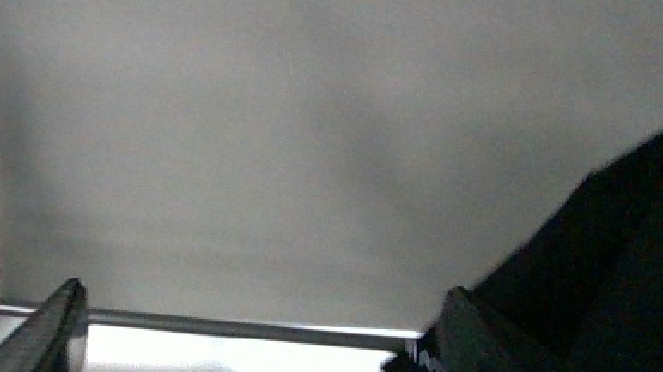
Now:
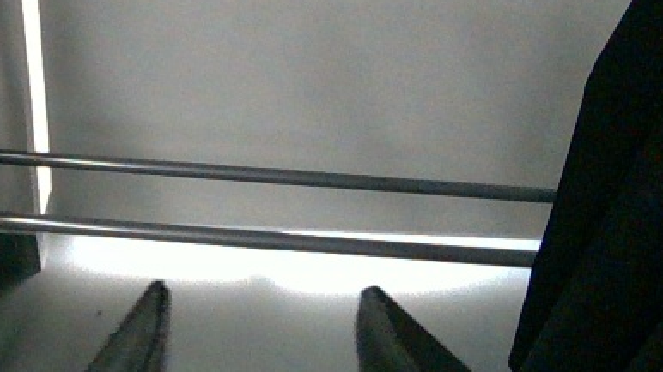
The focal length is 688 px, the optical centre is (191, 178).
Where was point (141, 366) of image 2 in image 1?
on the gripper
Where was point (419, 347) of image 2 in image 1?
on the gripper
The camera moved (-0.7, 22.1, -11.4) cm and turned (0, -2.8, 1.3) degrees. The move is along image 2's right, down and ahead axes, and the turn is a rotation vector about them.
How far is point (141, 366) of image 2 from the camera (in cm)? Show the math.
Match in image 1: it moves with the camera, so can't triangulate
Estimated depth ~ 7.8 cm
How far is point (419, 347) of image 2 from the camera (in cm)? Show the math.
Match in image 1: it moves with the camera, so can't triangulate
Estimated depth ~ 8.2 cm
